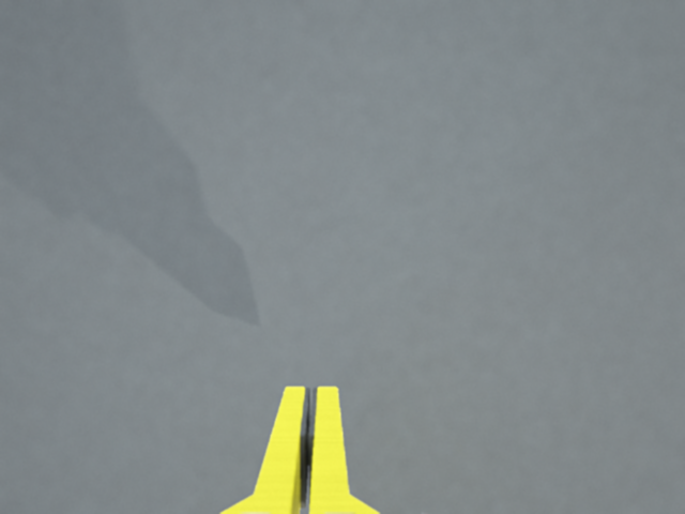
**What's the length of the vector from the spot at pixel (395, 339) to the spot at pixel (549, 316)? (Unit: cm)**
5.1

**Can you measure the spot at pixel (221, 85) to the spot at pixel (2, 259)? (Unit: cm)**
13.8

**Estimate the distance between the camera and the spot at pixel (561, 343). (Unit: cm)**
14.4

**Let me know how far beyond the spot at pixel (637, 240) the spot at pixel (221, 85) sits along the viewing direction. (Unit: cm)**
6.1

**Camera-to-spot at pixel (549, 316) range? (Unit: cm)**
14.6

**Depth-wise, how much farther is the spot at pixel (2, 259) than the spot at pixel (395, 339)? (Unit: cm)**
6.3

**Please report the distance between the lens and the spot at pixel (442, 50). (Unit: cm)**
17.6

